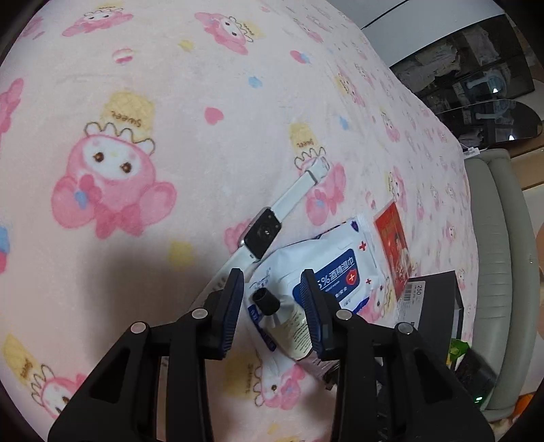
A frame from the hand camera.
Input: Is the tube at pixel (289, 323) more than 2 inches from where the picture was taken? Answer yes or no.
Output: Yes
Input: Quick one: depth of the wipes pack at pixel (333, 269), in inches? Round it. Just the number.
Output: 7
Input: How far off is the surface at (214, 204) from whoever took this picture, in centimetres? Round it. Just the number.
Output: 14
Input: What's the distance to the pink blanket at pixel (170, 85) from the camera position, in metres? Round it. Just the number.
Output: 0.13
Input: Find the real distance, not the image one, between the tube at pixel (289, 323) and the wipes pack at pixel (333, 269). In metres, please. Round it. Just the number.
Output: 0.06
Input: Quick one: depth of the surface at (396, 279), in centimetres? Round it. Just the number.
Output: 26
